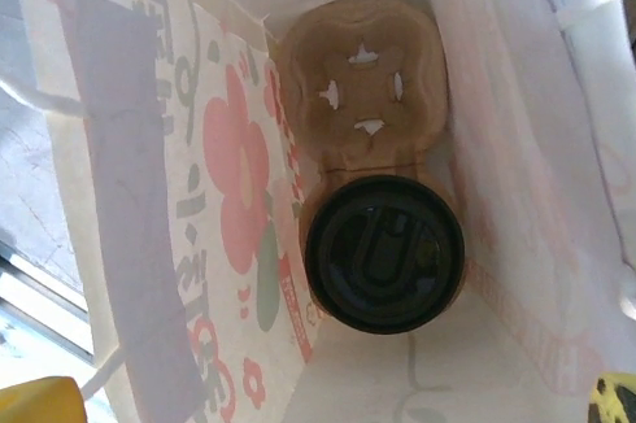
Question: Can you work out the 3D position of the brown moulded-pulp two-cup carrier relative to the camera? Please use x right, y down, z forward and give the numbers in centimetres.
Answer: (2.7, -8.6, 37.1)

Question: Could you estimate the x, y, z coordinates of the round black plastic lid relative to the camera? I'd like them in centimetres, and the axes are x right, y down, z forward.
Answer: (3.3, 2.4, 27.4)

